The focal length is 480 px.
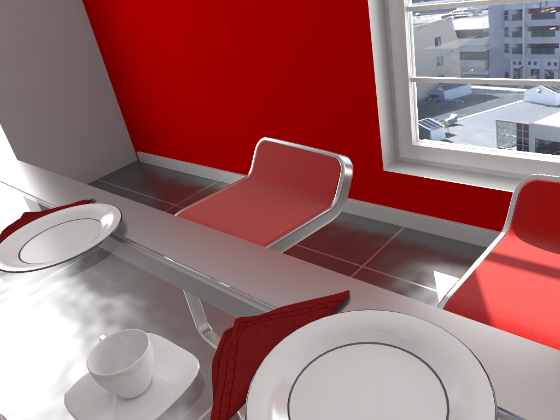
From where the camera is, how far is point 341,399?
442 millimetres

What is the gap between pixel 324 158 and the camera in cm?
135

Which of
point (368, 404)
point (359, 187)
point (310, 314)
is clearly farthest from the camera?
point (359, 187)

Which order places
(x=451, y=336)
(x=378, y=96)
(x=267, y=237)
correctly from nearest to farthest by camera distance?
1. (x=451, y=336)
2. (x=267, y=237)
3. (x=378, y=96)

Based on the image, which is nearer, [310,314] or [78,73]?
[310,314]

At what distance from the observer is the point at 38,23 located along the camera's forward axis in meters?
3.44

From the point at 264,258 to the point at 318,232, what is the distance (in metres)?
1.97

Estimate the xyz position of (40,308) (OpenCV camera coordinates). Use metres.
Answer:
(-0.33, 0.14, 0.67)

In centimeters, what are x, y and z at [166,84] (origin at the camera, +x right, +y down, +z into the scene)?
(-80, -88, 340)

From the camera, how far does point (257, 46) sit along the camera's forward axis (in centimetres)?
264

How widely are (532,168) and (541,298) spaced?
1.37 meters

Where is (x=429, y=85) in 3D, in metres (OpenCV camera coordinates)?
(0.68, -0.57, 2.21)

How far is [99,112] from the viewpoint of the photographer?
12.8 feet

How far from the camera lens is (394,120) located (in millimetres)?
2430

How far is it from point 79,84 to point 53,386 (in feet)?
12.0

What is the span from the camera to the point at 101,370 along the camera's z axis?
1.60ft

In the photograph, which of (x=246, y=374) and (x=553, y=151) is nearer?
(x=246, y=374)

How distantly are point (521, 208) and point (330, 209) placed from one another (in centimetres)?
46

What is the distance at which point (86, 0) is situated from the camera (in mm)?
3593

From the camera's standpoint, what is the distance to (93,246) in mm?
766

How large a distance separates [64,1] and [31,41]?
15.2 inches

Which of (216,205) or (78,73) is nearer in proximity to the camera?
(216,205)

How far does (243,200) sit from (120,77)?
9.13ft
